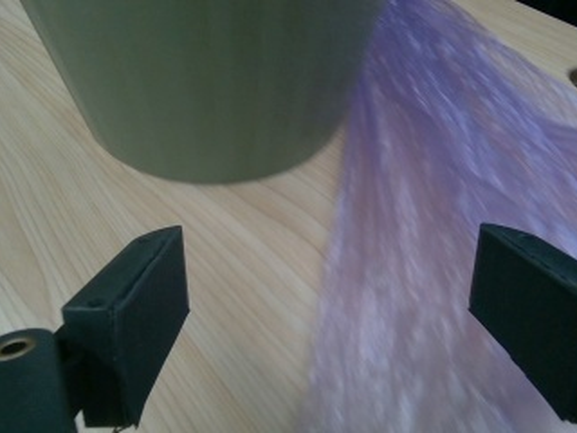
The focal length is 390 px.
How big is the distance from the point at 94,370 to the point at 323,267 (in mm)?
129

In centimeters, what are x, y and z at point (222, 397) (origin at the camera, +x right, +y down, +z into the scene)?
(-2.4, 6.7, 14.5)

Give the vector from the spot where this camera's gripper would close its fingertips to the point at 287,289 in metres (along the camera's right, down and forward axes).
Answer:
(-0.010, 0.026, 0.062)

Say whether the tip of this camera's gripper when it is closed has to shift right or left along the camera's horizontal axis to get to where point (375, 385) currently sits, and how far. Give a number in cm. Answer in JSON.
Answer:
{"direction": "right", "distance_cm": 2.4}

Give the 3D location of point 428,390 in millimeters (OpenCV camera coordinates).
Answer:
(55, 68, 153)

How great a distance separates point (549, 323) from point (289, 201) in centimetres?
14.6

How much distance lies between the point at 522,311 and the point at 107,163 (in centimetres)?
20.1

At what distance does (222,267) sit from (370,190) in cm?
9.2

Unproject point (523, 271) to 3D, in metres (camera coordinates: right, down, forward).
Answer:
(0.047, 0.011, 0.077)

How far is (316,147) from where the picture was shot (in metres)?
0.224

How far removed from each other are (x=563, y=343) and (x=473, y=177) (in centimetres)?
17.8

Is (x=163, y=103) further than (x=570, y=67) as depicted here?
No

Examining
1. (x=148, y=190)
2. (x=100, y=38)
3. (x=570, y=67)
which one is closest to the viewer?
(x=100, y=38)

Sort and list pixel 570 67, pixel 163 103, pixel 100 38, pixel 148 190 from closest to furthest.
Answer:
pixel 100 38 → pixel 163 103 → pixel 148 190 → pixel 570 67

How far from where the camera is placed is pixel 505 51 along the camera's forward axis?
326mm

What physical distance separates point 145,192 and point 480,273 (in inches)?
6.44

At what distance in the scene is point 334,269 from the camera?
183mm

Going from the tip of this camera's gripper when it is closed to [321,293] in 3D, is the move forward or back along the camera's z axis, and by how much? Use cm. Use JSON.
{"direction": "forward", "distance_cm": 6.3}

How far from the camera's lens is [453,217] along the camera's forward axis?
0.684 feet

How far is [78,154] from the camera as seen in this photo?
21.2 cm

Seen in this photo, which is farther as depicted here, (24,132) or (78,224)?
(24,132)

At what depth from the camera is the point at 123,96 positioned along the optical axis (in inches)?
6.61

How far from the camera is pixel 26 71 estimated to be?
250 mm

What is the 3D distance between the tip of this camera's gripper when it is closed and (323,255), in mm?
76

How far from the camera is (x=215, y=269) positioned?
17.8 cm

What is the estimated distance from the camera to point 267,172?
211 mm

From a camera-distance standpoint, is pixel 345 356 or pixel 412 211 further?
pixel 412 211
